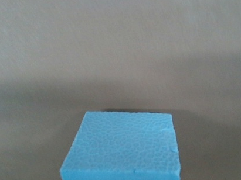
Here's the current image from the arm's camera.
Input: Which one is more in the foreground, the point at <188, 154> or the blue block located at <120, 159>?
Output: The closer one is the blue block located at <120, 159>.
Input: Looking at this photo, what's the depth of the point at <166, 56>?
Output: It's roughly 16 cm from the lens.
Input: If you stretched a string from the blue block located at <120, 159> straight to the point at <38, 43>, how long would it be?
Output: Around 10 cm, point to point.
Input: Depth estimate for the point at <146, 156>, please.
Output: It's roughly 12 cm from the lens.
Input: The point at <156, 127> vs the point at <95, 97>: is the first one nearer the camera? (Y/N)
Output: Y
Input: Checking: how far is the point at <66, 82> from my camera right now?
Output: Depth: 17 cm.
